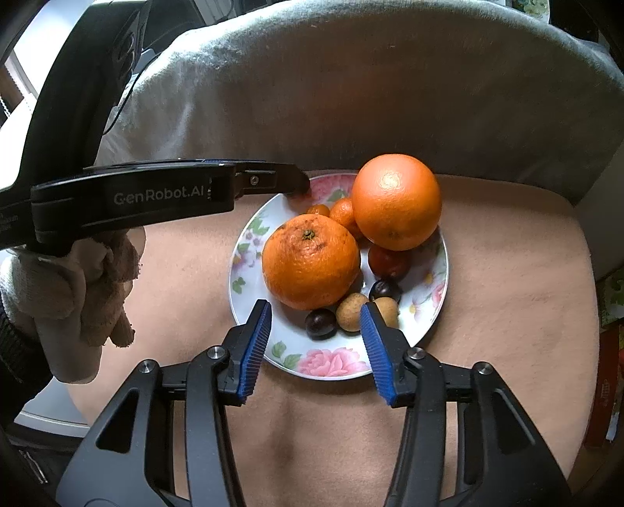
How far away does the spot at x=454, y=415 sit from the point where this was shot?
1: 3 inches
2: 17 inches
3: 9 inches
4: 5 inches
4

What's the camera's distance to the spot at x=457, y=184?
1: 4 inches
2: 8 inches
2

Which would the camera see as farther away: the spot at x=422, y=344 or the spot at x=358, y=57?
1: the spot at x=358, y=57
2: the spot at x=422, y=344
2

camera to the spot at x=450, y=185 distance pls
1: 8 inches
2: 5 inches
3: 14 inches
1

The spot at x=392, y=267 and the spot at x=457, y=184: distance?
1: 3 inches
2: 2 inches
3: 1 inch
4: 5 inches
4

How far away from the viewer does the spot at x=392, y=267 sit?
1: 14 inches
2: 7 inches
2

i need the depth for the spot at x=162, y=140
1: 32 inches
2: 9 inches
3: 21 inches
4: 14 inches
2

